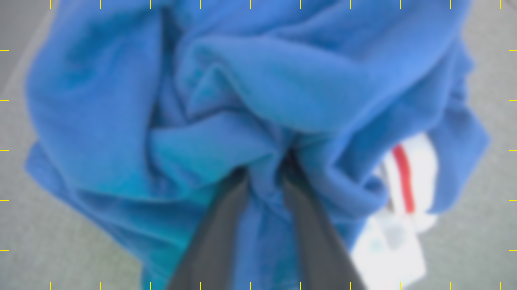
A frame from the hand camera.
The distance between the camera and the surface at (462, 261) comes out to 10.9 centimetres.
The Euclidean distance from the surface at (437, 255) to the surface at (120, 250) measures 18.1 centimetres.
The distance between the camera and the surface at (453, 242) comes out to 10.9 centimetres.
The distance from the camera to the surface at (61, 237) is 10.6 centimetres.
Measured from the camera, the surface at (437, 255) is 10.8 centimetres away.
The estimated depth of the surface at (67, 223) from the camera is 10.7 centimetres.
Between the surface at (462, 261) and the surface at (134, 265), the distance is 19.1 centimetres.
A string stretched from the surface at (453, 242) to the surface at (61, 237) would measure 22.9 centimetres.
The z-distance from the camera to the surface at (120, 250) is 10.6 centimetres.
